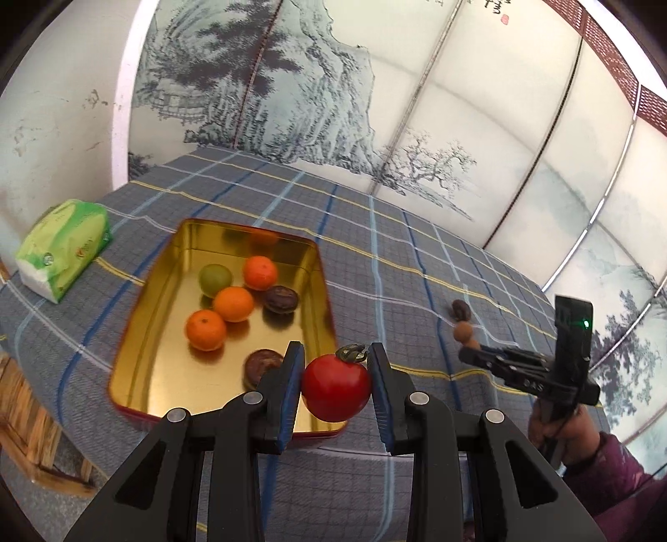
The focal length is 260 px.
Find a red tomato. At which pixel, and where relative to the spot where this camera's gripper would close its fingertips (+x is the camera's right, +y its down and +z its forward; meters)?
(336, 393), offset (0.001, 0.010, -0.033)

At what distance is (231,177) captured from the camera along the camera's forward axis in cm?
51.1

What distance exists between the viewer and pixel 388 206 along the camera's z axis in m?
0.71

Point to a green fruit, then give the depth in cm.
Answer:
(215,280), 24.7 cm

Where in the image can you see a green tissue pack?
[63, 246]

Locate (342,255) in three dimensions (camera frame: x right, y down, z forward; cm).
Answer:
(1.4, -4.4, 42.0)

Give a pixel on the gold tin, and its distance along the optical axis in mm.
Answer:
(159, 334), 205 mm

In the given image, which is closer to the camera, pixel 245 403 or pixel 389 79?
pixel 245 403

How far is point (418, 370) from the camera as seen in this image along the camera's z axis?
0.29 m

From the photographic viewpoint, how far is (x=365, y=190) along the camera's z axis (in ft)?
2.75

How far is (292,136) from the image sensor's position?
2.342 ft

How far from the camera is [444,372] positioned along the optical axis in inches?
11.73

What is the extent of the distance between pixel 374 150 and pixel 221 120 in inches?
20.34

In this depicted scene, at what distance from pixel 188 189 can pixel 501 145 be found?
93.6 centimetres

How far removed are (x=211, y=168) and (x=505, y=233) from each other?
1025 millimetres

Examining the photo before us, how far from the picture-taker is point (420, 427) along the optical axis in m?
0.07

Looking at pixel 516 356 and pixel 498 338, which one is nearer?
pixel 516 356

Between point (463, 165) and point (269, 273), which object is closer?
point (269, 273)

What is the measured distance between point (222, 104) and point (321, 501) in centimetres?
94.9

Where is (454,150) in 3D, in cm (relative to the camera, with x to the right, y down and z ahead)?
(39.8, -43.8, 70.4)

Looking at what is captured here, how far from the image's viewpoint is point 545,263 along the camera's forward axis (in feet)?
2.90
